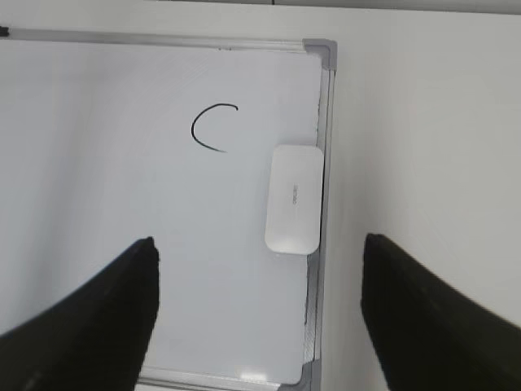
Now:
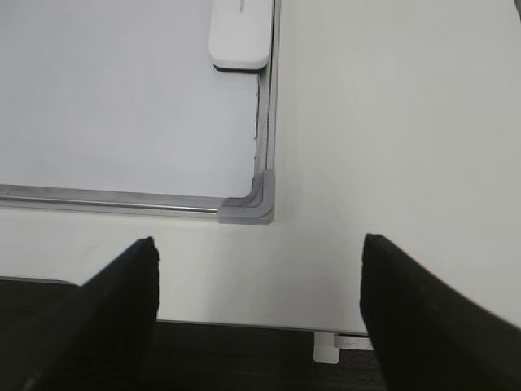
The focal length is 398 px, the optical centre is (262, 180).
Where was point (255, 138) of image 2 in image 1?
[304, 324]
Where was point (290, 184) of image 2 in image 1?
[333, 368]
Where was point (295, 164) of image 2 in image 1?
[338, 347]
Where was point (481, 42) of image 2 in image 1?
out of view
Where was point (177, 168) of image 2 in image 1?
[241, 350]
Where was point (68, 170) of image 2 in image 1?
[157, 348]
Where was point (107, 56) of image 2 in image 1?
[180, 229]
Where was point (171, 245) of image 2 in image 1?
out of view
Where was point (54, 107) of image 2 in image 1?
hidden
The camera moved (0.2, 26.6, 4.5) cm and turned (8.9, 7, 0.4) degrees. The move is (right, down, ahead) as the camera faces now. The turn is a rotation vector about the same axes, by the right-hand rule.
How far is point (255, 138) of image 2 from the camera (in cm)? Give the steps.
In image 1: (304, 324)
Lens distortion: small
With the camera's turn undone = (304, 324) rotated by (-8.9, -7, -0.4) degrees = (258, 398)
Disparity in y = 398 - 138 = 260 px
Pixels from centre = 398 - 180 = 218 px
Depth = (focal length · move down - pixels from centre · move ahead) / disparity = (398 · 26.6 - 218 · 4.5) / 260 = (10586.8 - 981) / 260 = 9605.8 / 260 = 36.9 cm
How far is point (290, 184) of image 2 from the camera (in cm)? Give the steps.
In image 1: (333, 368)
Lens distortion: small
With the camera's turn undone = (333, 368) rotated by (-8.9, -7, -0.4) degrees = (289, 446)
Disparity in y = 446 - 184 = 262 px
Pixels from centre = 446 - 180 = 266 px
Depth = (focal length · move down - pixels from centre · move ahead) / disparity = (398 · 26.6 - 266 · 4.5) / 262 = (10586.8 - 1197) / 262 = 9389.8 / 262 = 35.8 cm
